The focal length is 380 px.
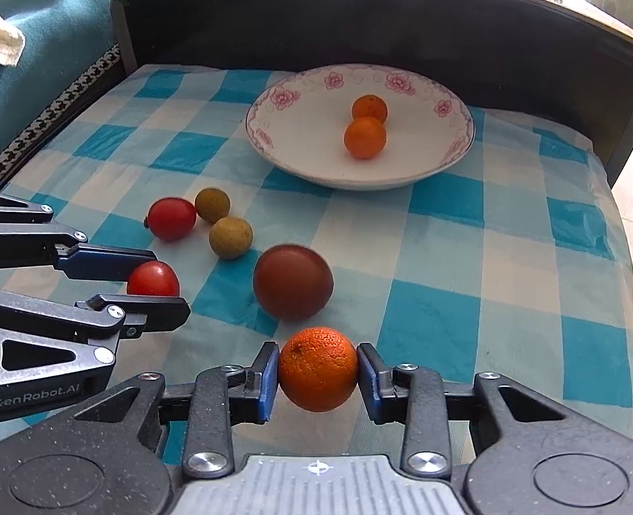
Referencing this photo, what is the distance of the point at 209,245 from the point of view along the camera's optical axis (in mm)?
246

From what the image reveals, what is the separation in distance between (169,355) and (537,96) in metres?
0.385

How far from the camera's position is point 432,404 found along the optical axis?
77 millimetres

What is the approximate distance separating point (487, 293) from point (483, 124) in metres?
0.175

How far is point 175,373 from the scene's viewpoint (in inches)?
7.42

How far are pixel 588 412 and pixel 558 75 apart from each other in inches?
11.68

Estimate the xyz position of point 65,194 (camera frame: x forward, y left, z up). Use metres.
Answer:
(0.284, 0.229, 0.057)

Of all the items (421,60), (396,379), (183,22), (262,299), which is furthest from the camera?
(183,22)

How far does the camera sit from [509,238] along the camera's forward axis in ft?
0.769

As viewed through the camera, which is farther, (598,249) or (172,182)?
(172,182)

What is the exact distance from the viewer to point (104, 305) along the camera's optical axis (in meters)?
0.130

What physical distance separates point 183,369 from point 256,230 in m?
0.106

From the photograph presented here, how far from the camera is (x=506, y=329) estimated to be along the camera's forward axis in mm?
193

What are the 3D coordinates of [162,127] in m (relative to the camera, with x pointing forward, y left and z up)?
(0.339, 0.155, 0.130)

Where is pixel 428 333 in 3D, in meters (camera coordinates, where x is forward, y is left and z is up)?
(0.196, -0.061, -0.042)

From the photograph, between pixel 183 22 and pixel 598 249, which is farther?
pixel 183 22

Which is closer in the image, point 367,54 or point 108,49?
point 367,54

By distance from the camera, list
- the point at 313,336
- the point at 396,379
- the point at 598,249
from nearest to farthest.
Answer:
the point at 396,379 → the point at 313,336 → the point at 598,249

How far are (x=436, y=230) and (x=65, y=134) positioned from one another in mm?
401

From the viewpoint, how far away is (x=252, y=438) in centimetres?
16.6

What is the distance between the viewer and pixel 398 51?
0.321 metres

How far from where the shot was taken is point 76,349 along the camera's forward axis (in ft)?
0.339

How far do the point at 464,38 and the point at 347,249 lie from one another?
235 mm
